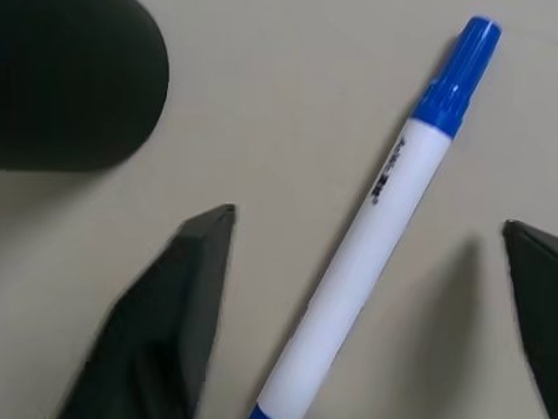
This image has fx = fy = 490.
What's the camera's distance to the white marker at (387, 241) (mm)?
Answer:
140 mm
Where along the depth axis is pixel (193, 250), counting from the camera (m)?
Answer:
0.099 m
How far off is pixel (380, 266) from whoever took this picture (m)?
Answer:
0.143 m
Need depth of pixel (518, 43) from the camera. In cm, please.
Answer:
13.6 cm
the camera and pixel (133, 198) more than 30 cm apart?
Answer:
nope
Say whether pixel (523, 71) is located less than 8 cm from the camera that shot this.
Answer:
nope
